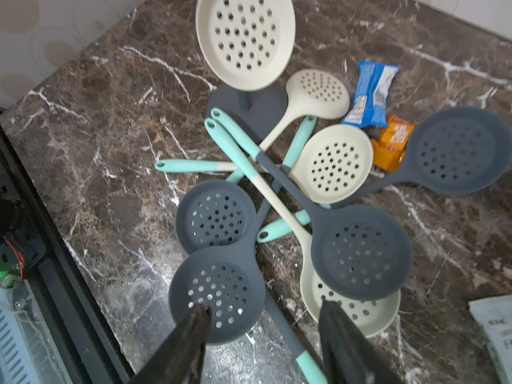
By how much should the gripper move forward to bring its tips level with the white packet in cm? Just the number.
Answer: 8.5
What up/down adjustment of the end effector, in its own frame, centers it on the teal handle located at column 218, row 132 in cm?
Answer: 2.0 up
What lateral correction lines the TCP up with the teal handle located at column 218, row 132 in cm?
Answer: 6.9 left
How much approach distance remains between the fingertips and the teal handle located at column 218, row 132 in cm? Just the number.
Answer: 24.4
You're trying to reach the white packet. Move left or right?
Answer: right
